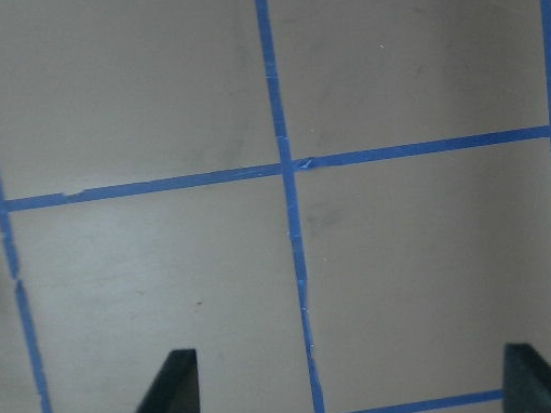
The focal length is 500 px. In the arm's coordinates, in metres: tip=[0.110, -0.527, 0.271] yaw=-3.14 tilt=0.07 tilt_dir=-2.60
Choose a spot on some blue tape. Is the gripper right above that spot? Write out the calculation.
Blue tape: pixel (299, 257)
Where the gripper would land: (309, 223)
Gap right in the picture ≈ -0.009 m
Gap up in the picture ≈ -0.030 m
Picture right, in the arm's axes = (cos(yaw), sin(yaw)) = (cos(-3.14), sin(-3.14)) = (-1.000, -0.002)
Picture up, in the arm's axes = (-sin(yaw), cos(yaw)) = (0.002, -1.000)
Move = gap right * picture right + gap up * picture up = -0.009 * (-1.000, -0.002) + (-0.030) * (0.002, -1.000) = (0.009, 0.030) m
Goal = tip + move = (0.110, -0.527) + (0.009, 0.030) = (0.119, -0.497) m
Length of the move = sqrt(0.009^2 + 0.030^2) = 0.031 m
Lined up (within 0.02 m)? 0.031 >= 0.02, so no
